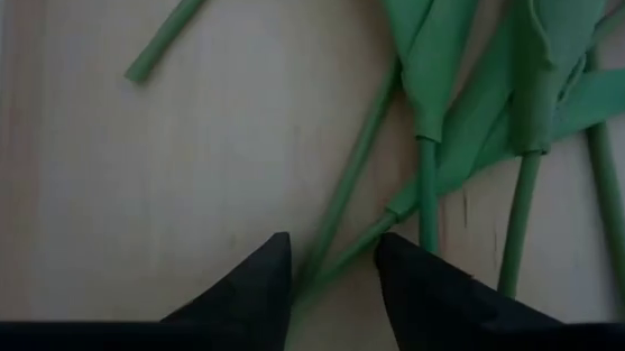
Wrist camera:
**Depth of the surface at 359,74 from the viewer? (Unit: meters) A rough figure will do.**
That's 0.12 meters.

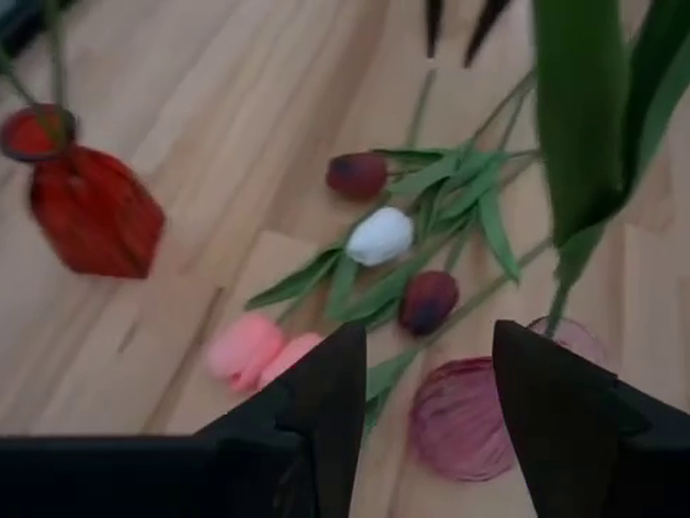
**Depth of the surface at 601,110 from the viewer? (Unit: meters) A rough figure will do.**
That's 0.09 meters.

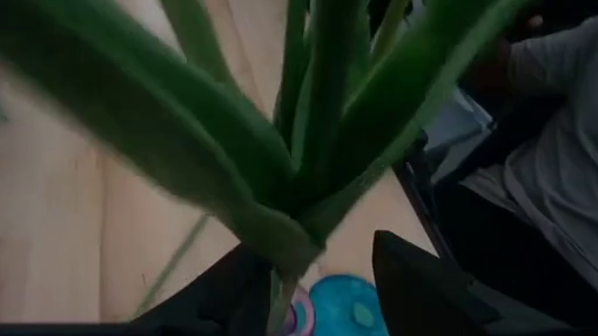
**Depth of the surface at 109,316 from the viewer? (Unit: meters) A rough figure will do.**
That's 0.27 meters.

